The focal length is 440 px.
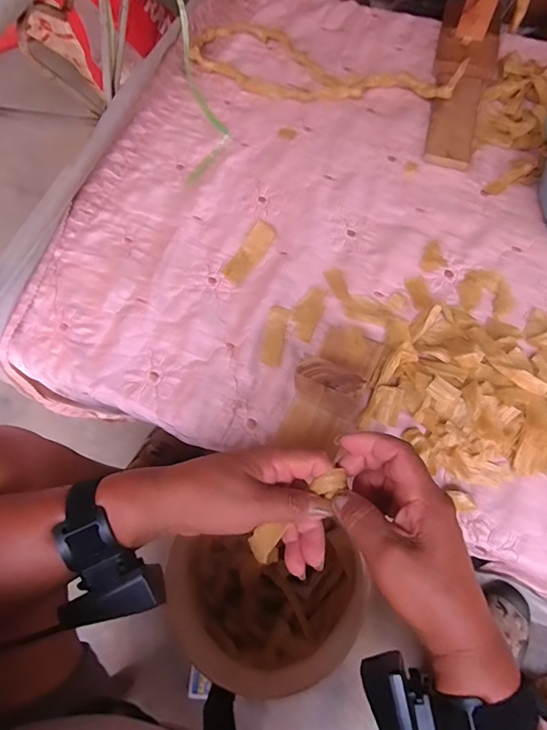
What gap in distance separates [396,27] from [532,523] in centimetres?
76.3

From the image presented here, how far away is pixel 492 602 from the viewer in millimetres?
704

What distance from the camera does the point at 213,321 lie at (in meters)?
0.54

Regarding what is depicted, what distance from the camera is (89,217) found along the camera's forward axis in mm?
605

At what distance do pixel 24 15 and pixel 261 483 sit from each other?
0.55 m

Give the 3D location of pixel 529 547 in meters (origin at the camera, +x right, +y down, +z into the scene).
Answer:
(0.255, 0.182, 0.443)

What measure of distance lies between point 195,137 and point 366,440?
536mm

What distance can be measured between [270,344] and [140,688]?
1.973 ft

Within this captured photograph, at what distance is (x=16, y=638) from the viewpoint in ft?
1.08

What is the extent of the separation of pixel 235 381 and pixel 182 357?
0.07m

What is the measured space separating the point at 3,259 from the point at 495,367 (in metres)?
0.60

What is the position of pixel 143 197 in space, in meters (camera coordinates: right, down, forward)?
(-0.182, -0.234, 0.619)

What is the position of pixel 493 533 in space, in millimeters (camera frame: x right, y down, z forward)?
(222, 170, 449)

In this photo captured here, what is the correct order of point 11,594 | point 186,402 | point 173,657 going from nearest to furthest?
point 11,594 → point 186,402 → point 173,657

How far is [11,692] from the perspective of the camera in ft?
1.21

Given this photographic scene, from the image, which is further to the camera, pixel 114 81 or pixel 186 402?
pixel 114 81

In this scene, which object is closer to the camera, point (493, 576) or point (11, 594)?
point (11, 594)

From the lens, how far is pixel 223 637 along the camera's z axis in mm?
603

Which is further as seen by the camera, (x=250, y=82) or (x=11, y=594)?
(x=250, y=82)

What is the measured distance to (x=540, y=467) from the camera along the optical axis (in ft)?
1.53

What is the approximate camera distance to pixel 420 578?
0.897 ft

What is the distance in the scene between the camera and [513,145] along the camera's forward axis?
2.017ft

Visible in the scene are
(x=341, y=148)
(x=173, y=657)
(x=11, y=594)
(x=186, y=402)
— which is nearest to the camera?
(x=11, y=594)
